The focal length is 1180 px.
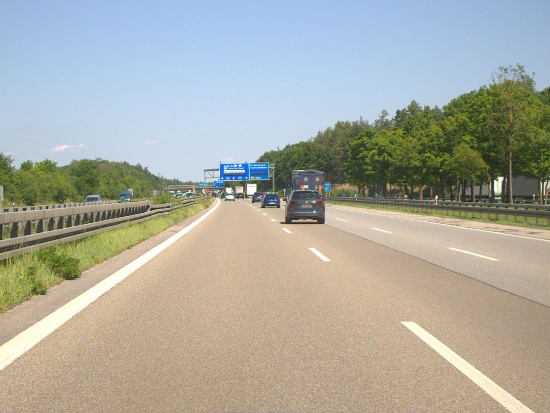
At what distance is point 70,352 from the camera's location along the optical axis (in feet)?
35.2

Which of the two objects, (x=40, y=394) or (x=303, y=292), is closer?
(x=40, y=394)

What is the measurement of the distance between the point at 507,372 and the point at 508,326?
3.20 metres

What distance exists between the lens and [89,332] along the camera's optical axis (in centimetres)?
1210

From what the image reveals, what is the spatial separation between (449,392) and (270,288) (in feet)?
30.5

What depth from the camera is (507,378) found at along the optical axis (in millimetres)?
9388

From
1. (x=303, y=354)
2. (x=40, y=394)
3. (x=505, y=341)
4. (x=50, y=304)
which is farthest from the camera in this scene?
(x=50, y=304)

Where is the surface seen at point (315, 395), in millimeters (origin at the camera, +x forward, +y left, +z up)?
(8562, -295, -1360)

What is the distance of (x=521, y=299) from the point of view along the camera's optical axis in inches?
630

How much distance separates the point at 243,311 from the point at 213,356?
373 cm

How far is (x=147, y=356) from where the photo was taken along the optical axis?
10.5 metres

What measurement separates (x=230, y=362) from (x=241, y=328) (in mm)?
2458

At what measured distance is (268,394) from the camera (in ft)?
28.3

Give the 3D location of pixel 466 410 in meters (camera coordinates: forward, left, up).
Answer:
(8.03, -1.30, -1.37)

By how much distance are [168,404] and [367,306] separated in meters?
7.27

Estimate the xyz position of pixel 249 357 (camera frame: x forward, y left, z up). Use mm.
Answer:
(10524, 228, -1334)

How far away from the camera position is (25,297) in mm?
15450

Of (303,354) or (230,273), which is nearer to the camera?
(303,354)

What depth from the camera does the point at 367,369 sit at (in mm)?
9984

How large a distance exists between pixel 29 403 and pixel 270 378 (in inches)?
81.1

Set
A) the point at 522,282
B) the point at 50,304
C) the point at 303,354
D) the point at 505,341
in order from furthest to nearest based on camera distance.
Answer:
the point at 522,282
the point at 50,304
the point at 505,341
the point at 303,354

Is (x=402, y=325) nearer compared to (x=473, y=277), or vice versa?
(x=402, y=325)

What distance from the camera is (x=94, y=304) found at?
15.1 m
